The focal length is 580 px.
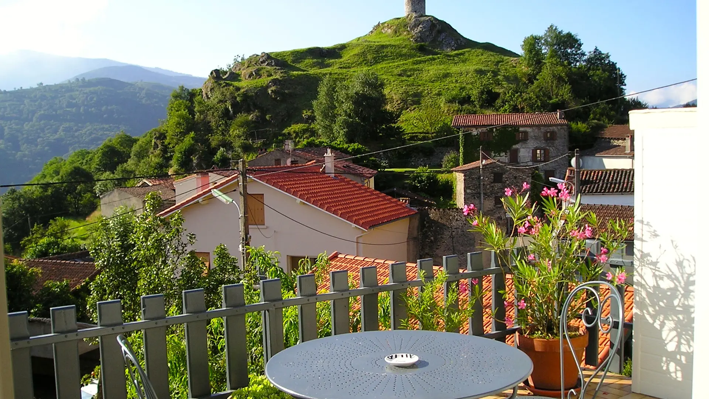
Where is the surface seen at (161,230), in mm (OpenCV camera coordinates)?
(-3127, 505, 9438)

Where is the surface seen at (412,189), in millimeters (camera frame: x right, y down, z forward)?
(3246, -546, 32562)

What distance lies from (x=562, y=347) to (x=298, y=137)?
49404mm

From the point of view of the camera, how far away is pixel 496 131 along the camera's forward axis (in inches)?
1574

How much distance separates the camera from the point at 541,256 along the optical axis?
3084 millimetres

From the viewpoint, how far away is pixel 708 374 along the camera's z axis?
4.88ft

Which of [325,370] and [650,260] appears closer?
[325,370]

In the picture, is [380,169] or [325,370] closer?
[325,370]

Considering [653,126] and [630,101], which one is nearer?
[653,126]

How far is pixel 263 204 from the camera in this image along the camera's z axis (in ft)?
53.1

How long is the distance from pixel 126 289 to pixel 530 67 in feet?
198

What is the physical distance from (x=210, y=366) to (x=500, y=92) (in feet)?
168

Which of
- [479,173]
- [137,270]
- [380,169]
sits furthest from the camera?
[380,169]

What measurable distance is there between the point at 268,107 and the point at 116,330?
192 feet

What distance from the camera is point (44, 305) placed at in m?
18.3

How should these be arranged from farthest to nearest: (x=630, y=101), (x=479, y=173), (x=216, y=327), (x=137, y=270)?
(x=630, y=101) > (x=479, y=173) > (x=137, y=270) > (x=216, y=327)

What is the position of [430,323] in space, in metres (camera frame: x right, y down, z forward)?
(0.41, 0.67, 3.14)

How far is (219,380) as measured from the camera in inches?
140

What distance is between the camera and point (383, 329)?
3426 millimetres

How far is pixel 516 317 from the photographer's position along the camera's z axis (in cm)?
326

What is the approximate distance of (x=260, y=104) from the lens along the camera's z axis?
5997 centimetres

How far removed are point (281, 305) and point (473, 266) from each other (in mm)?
1245

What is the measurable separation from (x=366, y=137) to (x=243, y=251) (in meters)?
32.5
